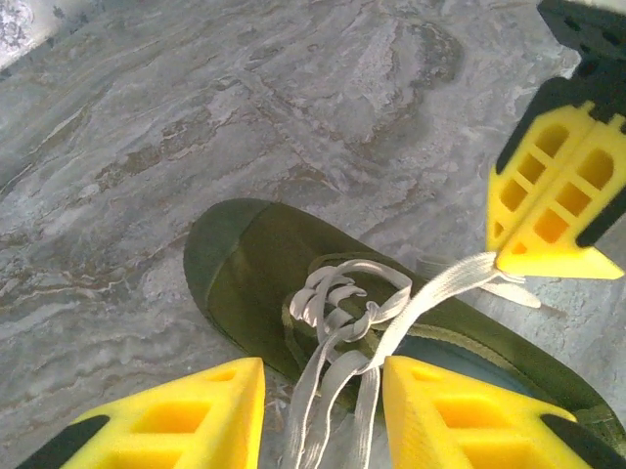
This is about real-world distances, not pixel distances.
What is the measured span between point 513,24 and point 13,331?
1.815 feet

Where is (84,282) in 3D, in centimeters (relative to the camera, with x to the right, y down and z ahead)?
(-17.0, 3.5, 27.8)

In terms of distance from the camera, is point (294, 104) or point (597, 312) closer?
point (597, 312)

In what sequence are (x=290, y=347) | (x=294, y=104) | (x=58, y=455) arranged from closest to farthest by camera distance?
(x=58, y=455), (x=290, y=347), (x=294, y=104)

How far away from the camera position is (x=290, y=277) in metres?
0.225

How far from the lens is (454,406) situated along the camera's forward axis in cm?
7.1

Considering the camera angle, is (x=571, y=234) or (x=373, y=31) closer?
(x=571, y=234)

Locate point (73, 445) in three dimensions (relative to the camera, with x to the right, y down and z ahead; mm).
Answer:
(-37, 31, 57)

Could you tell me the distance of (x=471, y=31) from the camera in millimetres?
425

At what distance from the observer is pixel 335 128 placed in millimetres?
352

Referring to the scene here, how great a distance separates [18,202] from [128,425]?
1.120 ft

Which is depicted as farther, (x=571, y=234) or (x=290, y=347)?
(x=290, y=347)

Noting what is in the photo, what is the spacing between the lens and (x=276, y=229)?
0.250m

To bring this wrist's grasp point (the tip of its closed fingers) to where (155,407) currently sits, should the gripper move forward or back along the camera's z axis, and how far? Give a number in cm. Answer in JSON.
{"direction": "back", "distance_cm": 2.4}

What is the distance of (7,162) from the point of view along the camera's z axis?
1.115 ft

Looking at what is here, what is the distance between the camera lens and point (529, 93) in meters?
0.371

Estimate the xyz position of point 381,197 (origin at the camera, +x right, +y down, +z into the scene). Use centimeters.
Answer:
(5.2, -3.0, 31.0)

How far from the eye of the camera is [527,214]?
0.137m

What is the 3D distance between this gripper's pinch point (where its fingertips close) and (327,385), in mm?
89

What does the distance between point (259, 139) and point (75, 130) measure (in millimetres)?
177

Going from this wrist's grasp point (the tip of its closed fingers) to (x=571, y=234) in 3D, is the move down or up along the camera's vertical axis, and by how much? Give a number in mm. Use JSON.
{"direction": "up", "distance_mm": 35}

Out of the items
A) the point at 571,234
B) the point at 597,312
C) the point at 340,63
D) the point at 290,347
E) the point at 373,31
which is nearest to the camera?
the point at 571,234

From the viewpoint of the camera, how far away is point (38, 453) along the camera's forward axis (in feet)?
0.182

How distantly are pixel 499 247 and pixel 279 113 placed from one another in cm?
26.8

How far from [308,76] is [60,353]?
0.321m

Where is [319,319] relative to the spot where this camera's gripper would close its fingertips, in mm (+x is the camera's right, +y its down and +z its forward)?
(-1, 7, 99)

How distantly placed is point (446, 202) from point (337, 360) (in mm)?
182
